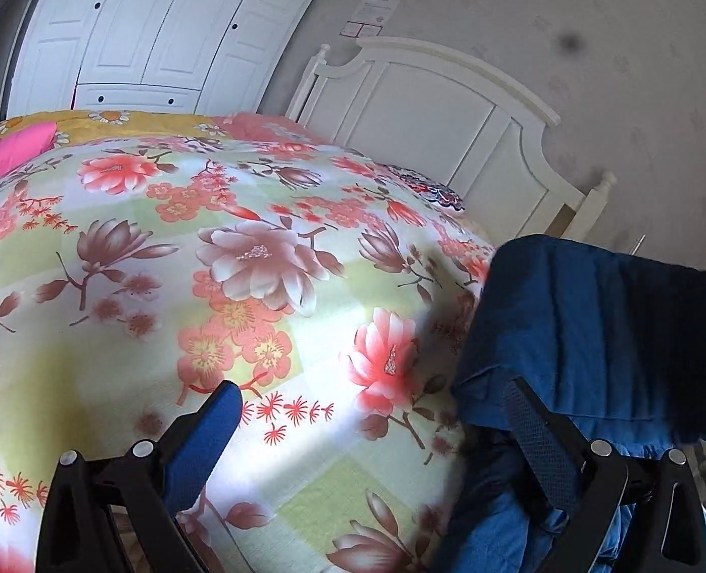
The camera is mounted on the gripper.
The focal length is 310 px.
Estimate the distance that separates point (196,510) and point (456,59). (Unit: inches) 54.8 in
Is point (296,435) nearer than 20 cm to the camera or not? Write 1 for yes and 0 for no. 1
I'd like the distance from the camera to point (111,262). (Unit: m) 0.131 m
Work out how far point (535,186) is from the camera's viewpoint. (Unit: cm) 89.5 cm
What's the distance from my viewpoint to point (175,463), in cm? 6.2 cm
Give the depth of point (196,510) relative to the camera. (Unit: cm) 9.7 cm
